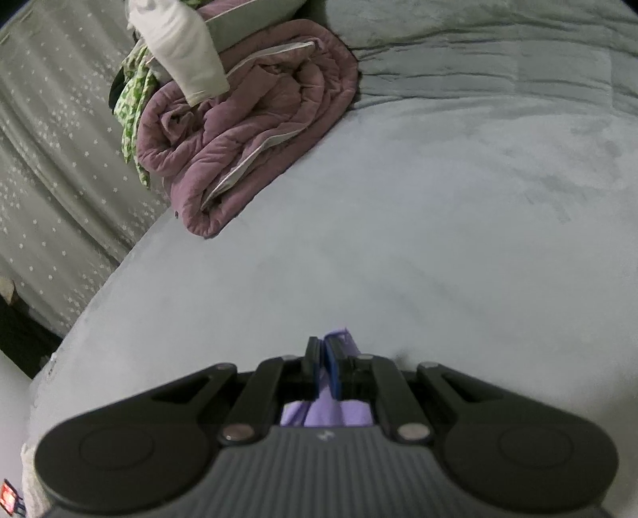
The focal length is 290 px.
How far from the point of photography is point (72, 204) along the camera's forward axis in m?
1.52

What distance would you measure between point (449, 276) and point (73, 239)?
8.057 ft

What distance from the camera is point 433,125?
37.3 cm

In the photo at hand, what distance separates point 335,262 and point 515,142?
247mm

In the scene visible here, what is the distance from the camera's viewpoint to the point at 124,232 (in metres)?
1.83

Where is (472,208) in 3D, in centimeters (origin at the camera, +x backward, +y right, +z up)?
(-24.8, 13.7, 5.9)

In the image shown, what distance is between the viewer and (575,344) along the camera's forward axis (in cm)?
13.1

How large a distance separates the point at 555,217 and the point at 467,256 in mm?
88

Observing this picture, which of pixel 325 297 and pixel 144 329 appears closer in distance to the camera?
pixel 325 297

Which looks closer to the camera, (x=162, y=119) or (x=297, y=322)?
(x=297, y=322)

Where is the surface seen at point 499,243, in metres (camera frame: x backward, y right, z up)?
(-0.210, 0.140, 0.023)

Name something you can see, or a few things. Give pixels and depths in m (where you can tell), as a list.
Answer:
- folded mauve quilt (247, 131): 0.530 m
- lilac garment (325, 410)

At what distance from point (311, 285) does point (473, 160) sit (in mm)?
226

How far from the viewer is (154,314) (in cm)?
48.7

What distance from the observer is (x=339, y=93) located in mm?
587

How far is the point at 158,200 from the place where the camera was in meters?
1.92

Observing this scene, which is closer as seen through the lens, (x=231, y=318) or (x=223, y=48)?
(x=231, y=318)

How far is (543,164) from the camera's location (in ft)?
0.73
